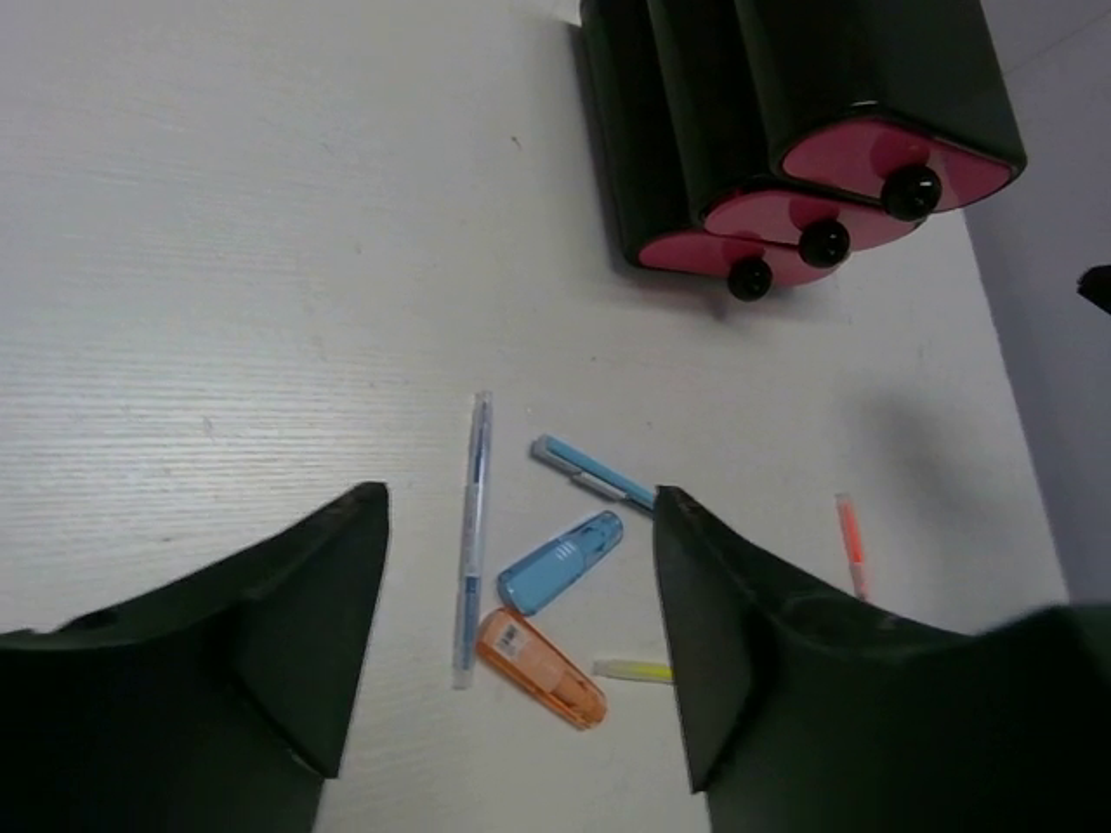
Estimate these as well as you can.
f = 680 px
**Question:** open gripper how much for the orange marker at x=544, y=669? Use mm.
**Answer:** Around 27 mm.

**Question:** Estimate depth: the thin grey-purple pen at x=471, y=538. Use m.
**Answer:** Around 0.353 m.

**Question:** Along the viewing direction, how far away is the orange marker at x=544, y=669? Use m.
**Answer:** Around 0.348 m.

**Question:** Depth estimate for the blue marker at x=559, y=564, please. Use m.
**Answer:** Around 0.368 m.

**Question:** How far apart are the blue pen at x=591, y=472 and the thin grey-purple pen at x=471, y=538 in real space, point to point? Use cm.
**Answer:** Around 8.1 cm.

